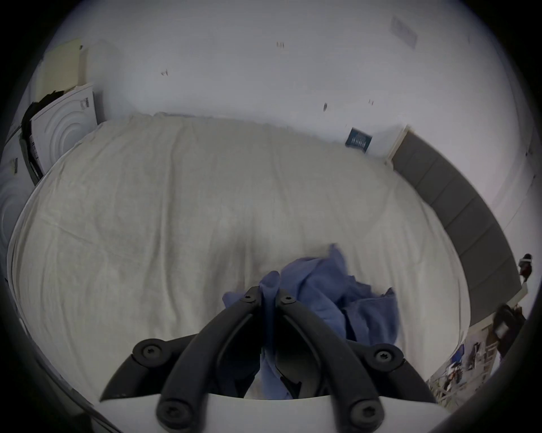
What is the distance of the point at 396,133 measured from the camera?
803mm

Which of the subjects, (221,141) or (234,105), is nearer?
(221,141)

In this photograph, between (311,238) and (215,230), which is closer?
(215,230)

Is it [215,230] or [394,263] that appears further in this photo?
[394,263]

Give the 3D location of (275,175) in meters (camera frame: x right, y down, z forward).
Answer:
(0.010, -0.114, 0.428)

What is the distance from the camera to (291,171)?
464 millimetres

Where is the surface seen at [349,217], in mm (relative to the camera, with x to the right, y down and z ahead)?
(205, 1, 390)

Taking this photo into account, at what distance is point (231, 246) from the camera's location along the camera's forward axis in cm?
26.5

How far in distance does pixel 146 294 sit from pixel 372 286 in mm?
415

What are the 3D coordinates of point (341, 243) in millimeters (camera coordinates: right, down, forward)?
(153, 57, 328)

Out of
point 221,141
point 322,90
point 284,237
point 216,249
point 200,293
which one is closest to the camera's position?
point 200,293

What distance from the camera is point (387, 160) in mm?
888

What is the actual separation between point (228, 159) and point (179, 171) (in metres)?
0.143

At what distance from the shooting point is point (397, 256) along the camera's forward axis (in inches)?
13.46

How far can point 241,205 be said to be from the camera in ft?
1.083

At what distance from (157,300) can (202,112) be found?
0.973 metres

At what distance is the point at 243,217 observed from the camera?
1.020ft

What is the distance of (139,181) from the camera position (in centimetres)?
30.1

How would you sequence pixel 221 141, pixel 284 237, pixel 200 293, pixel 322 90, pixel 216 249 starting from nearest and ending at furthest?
pixel 200 293 → pixel 216 249 → pixel 284 237 → pixel 221 141 → pixel 322 90

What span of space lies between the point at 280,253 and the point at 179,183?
0.272 meters

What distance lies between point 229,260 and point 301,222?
0.168 meters

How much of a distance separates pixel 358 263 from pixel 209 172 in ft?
1.351

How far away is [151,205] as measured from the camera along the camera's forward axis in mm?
269
